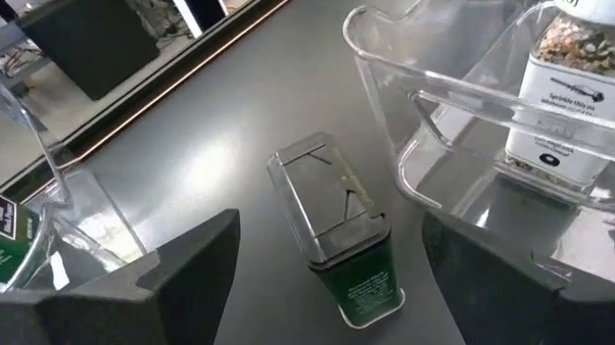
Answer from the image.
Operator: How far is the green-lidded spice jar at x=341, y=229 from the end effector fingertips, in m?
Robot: About 0.006 m.
